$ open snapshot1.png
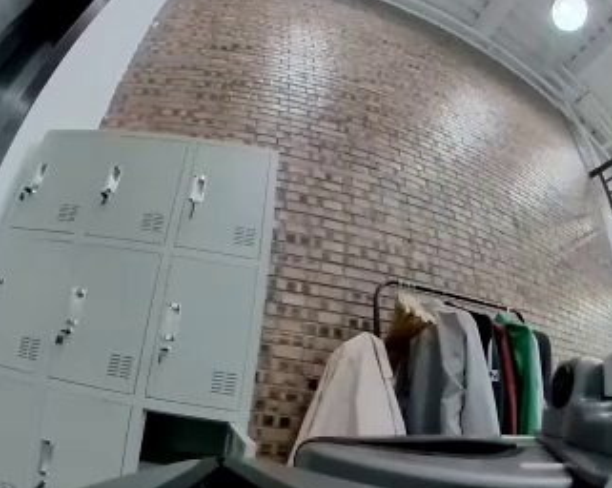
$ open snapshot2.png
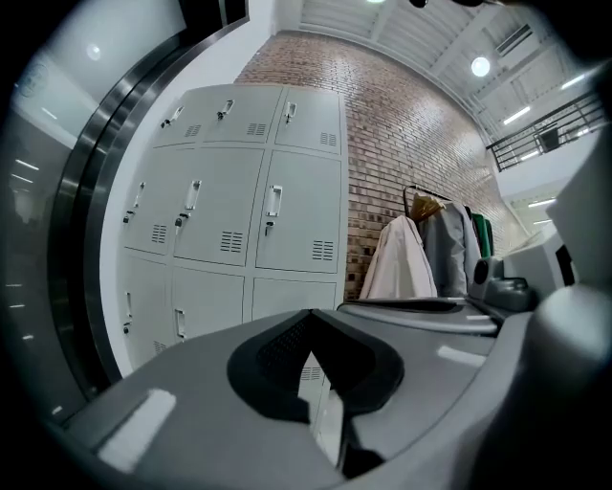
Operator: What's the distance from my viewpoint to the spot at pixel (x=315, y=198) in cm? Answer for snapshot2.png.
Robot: 46.9
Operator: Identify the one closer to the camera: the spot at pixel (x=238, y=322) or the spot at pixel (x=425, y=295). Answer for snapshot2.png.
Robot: spot at pixel (x=238, y=322)
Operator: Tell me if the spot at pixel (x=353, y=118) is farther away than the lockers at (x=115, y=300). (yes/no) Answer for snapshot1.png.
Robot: Yes.
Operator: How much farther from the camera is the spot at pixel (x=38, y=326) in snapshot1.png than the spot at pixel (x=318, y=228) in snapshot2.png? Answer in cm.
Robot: 8.4
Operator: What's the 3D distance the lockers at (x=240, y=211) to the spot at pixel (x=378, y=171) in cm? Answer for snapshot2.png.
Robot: 108.8
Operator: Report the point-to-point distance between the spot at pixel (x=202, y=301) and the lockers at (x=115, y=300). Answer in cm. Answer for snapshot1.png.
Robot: 25.3
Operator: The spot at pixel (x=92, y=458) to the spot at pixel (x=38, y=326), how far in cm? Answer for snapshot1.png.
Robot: 40.9
